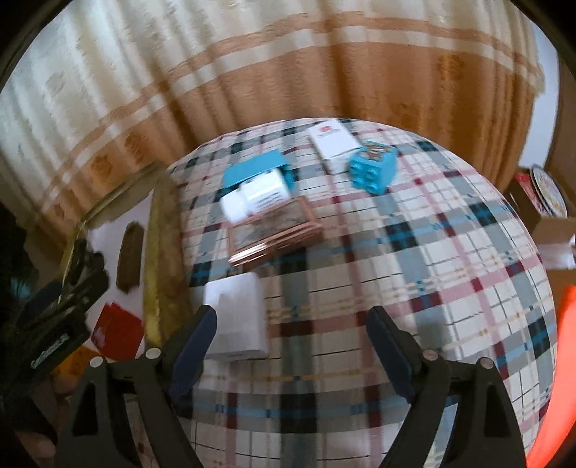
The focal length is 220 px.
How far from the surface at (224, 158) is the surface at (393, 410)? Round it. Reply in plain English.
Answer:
It's about 34 centimetres.
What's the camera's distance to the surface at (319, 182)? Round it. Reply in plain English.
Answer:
It's 21 centimetres away.
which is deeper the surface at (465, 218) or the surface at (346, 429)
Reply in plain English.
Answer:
The surface at (465, 218) is the more distant one.
